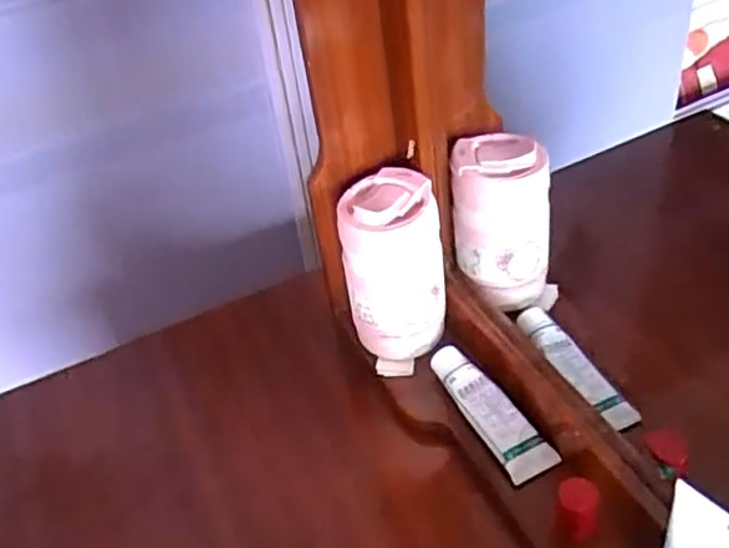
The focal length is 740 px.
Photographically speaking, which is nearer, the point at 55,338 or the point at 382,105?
the point at 55,338

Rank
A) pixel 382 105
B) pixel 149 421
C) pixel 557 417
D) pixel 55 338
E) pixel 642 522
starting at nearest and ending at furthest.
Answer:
pixel 642 522 < pixel 557 417 < pixel 149 421 < pixel 55 338 < pixel 382 105

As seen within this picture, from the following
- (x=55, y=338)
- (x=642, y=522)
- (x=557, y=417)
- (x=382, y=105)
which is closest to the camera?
(x=642, y=522)

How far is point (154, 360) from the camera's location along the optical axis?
26.84 inches

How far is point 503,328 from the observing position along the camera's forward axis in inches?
24.12

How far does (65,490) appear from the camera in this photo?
0.61 metres

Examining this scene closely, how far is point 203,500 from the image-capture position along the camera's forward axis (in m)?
0.59

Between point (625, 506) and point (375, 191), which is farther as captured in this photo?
point (375, 191)

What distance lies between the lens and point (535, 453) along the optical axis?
570 mm

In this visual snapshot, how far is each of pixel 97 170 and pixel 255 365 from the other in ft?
1.10

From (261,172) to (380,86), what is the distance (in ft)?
0.71

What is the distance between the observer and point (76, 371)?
690 millimetres

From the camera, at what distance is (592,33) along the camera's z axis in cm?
101.8

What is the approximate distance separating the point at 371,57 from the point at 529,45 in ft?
0.77

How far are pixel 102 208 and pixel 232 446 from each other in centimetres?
38.7

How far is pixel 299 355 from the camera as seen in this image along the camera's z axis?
663mm

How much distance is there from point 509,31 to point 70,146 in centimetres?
56.8

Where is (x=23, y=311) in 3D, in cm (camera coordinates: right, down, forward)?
(-42.3, 4.7, 91.4)

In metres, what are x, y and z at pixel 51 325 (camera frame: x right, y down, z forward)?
(-0.393, 0.065, 0.926)

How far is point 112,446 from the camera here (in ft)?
2.06

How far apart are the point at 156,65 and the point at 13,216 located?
0.26 m

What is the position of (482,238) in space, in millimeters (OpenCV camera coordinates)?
(100, -30, 626)

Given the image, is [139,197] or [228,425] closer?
[228,425]
